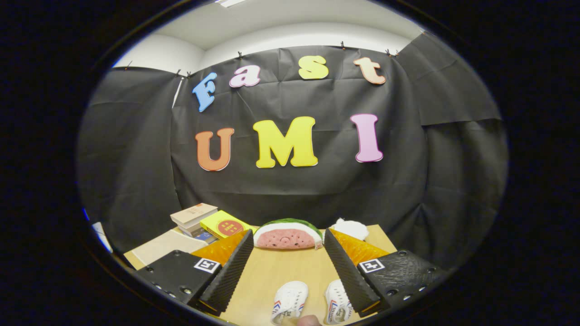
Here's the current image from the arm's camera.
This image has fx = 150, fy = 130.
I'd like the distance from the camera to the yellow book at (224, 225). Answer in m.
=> 0.584 m
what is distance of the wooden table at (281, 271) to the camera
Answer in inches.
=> 14.8 in
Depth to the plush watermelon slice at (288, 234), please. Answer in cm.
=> 51.3 cm
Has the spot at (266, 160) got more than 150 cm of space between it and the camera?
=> nope
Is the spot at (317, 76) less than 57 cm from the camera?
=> nope
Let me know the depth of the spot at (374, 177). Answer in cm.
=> 74.0 cm
